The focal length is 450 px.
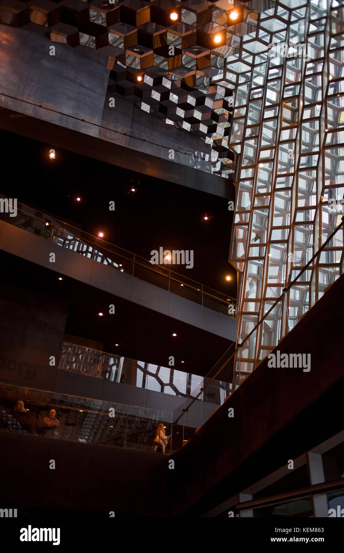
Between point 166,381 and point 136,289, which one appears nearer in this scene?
point 136,289

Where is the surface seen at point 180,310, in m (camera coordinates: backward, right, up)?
(-17.36, 0.33, -1.28)

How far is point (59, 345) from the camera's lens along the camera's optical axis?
15.9 m

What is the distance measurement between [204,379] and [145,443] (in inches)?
98.6

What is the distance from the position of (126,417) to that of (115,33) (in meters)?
12.3

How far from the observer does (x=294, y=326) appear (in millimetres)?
6512

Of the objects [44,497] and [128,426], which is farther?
[128,426]

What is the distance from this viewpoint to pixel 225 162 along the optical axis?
59.1 feet

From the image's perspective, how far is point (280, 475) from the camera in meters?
7.79

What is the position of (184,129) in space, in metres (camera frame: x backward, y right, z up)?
(-23.56, 0.63, 7.60)

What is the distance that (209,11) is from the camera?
13859mm

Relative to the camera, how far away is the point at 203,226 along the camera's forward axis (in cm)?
1856

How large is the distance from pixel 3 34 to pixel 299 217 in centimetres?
1324

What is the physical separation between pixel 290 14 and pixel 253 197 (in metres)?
6.27

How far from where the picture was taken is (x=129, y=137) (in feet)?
55.4

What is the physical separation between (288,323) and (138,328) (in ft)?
37.1

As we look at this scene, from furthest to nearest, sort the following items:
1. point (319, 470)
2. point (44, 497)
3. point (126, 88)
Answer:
1. point (126, 88)
2. point (44, 497)
3. point (319, 470)

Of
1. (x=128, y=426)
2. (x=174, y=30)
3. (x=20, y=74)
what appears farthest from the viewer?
(x=20, y=74)

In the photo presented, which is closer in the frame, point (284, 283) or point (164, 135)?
point (284, 283)

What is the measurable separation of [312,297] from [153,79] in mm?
16150

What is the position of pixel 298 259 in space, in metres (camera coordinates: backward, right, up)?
(-13.62, 3.79, 0.52)

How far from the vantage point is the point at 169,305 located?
17.1m

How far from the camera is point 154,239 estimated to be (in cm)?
1956
